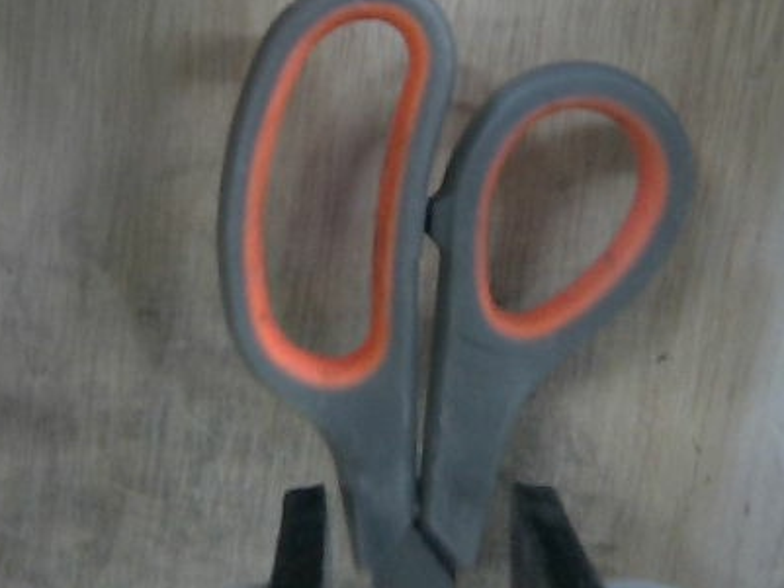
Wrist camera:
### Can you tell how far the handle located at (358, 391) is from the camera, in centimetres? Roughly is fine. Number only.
16

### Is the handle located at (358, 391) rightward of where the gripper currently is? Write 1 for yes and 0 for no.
0

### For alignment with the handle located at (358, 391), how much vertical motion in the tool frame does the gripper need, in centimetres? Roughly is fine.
up by 3

